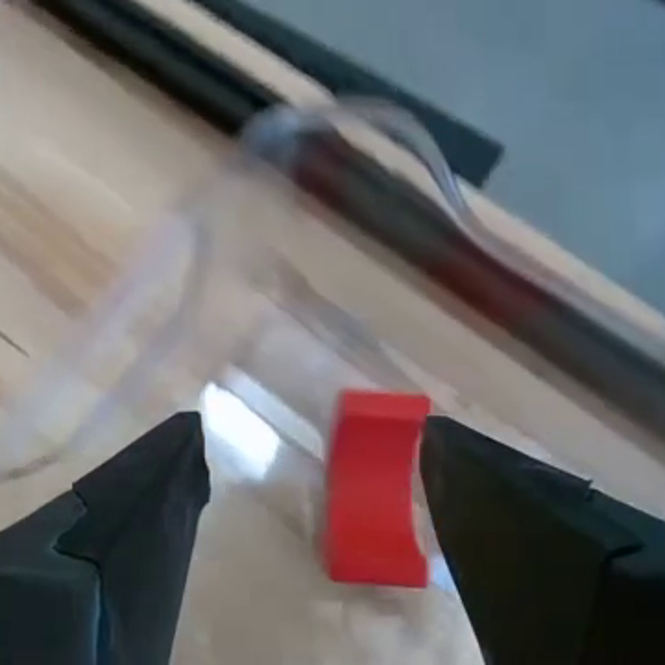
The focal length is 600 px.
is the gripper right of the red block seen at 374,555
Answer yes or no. No.
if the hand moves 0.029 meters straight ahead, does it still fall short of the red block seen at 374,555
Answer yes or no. Yes.
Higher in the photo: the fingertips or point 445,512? The fingertips.
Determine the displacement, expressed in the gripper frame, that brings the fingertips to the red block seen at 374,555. Right: 0.026 meters, down: 0.083 meters and forward: 0.064 meters.
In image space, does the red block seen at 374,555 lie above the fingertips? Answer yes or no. No.
